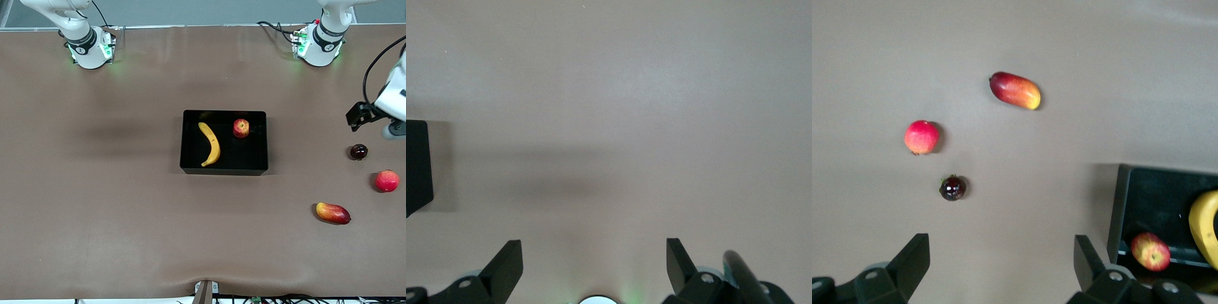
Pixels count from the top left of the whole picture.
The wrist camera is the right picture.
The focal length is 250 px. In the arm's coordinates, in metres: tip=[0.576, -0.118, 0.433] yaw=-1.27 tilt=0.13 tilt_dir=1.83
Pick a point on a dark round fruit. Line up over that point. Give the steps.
Dark round fruit: pixel (953, 188)
Going straight down, the gripper lands at: (1036, 165)
Error right in the image ~ -0.196 m
Error up in the image ~ -0.051 m
Image right, in the arm's axes = (cos(yaw), sin(yaw)) = (cos(-1.27), sin(-1.27)) = (0.296, -0.955)
Image up, in the arm's axes = (-sin(yaw), cos(yaw)) = (0.955, 0.296)
Move = error right * image right + error up * image up = -0.196 * (0.296, -0.955) + (-0.051) * (0.955, 0.296) = (-0.107, 0.172) m
New position = tip + move = (0.576, -0.118) + (-0.107, 0.172) = (0.469, 0.054) m
Length of the move = sqrt((-0.107)**2 + 0.172**2) = 0.203 m
Lined up to begin with (within 0.02 m)? 0.203 >= 0.02, so no
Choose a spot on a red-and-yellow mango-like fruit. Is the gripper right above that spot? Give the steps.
Red-and-yellow mango-like fruit: pixel (1015, 90)
Going straight down, the gripper lands at: (1036, 165)
Error right in the image ~ -0.042 m
Error up in the image ~ 0.169 m
Image right, in the arm's axes = (cos(yaw), sin(yaw)) = (cos(-1.27), sin(-1.27)) = (0.296, -0.955)
Image up, in the arm's axes = (-sin(yaw), cos(yaw)) = (0.955, 0.296)
Move = error right * image right + error up * image up = -0.042 * (0.296, -0.955) + 0.169 * (0.955, 0.296) = (0.149, 0.090) m
New position = tip + move = (0.576, -0.118) + (0.149, 0.090) = (0.725, -0.028) m
Length of the move = sqrt(0.149**2 + 0.090**2) = 0.174 m
Lined up (within 0.02 m)? 0.174 >= 0.02, so no
